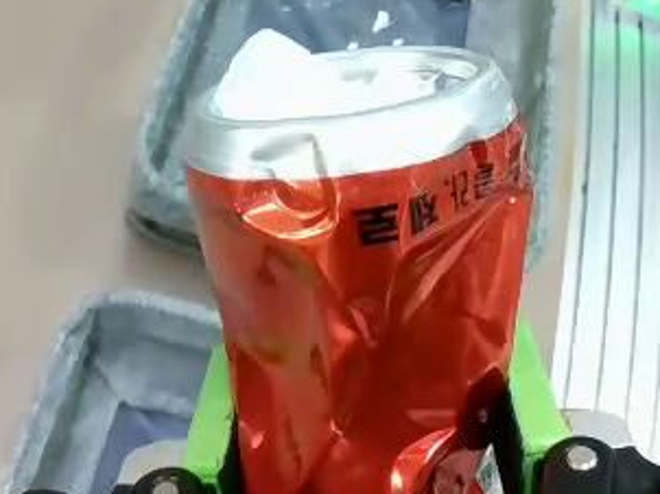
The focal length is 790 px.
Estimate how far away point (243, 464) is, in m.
0.119
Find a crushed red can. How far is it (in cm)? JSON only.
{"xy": [361, 232], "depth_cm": 10.1}
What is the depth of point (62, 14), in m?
0.527
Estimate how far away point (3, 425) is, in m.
0.406
